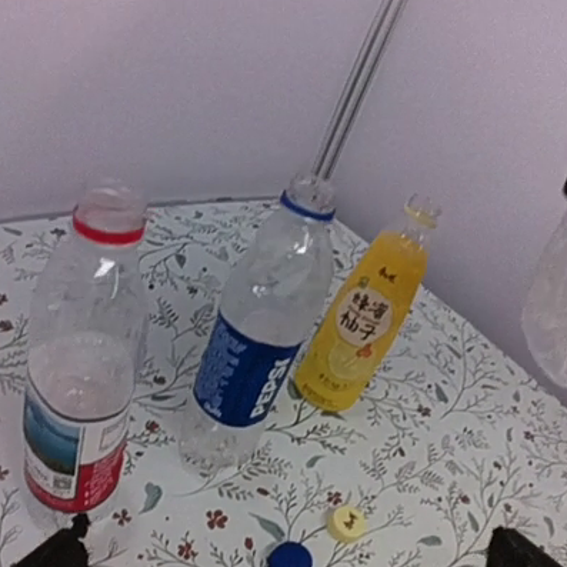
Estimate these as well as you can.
After turning the picture upside down, would the cap @ (287,560) end up nearer the top edge than the yellow-liquid bottle @ (370,307)?
Answer:
yes
If a gripper can open just wide enough to grasp the cap @ (287,560), can it open wide enough to grasp the yellow-liquid bottle @ (370,307)?
Answer:
no
